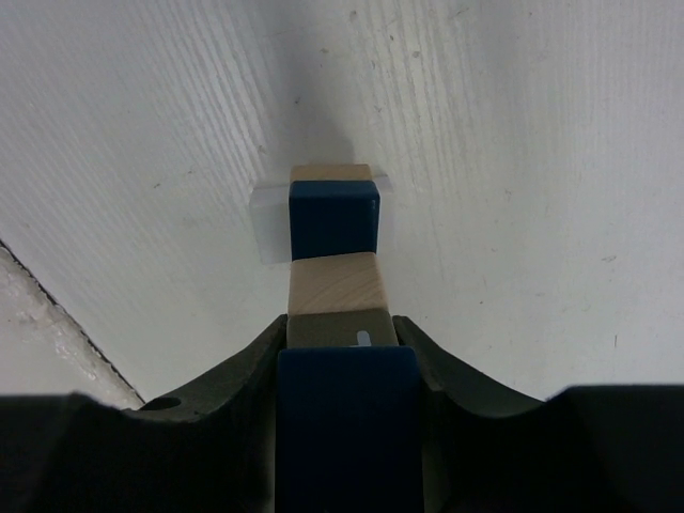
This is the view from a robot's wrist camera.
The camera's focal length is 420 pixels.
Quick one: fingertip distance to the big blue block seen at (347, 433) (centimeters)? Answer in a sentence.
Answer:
The big blue block seen at (347, 433) is 6.8cm away.
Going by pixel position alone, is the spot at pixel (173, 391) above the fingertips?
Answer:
No.
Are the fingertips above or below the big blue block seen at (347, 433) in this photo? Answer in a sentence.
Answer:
The fingertips appear above the big blue block seen at (347, 433) in the photo.
